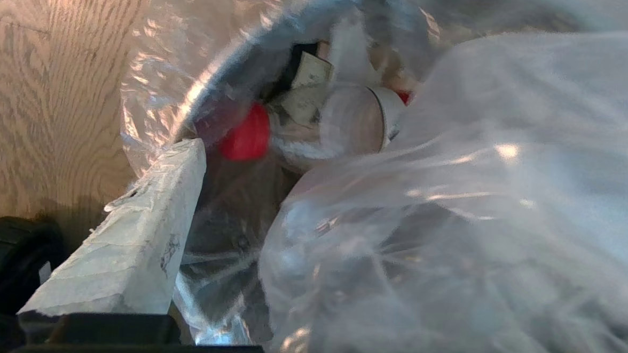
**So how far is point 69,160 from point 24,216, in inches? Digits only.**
5.1

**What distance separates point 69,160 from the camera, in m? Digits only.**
0.458

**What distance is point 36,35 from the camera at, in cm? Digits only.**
39.0

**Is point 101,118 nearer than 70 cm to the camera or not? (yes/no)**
yes

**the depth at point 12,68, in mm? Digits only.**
407

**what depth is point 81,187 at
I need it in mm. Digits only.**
476

